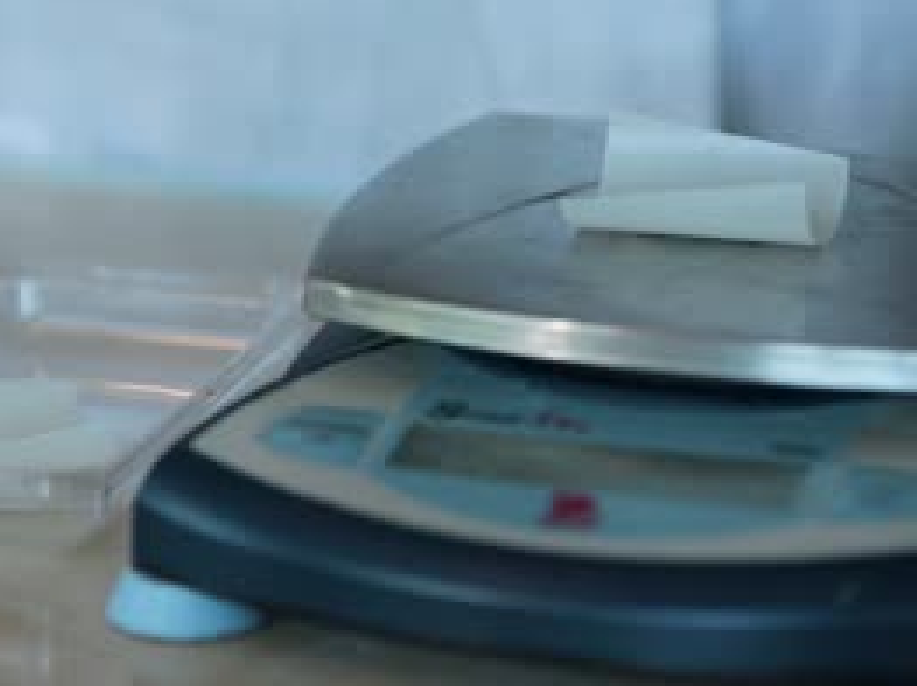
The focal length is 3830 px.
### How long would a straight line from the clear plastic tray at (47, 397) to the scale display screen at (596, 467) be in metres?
0.164 m

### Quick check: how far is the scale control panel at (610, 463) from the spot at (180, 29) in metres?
0.410 m

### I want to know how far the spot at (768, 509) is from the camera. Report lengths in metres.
0.673 m

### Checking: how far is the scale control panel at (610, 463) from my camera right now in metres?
0.692 m

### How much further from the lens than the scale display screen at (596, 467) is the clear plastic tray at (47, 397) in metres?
0.120 m

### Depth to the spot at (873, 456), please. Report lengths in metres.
0.689 m

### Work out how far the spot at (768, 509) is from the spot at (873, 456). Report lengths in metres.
0.027 m

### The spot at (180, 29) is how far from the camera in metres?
1.076 m

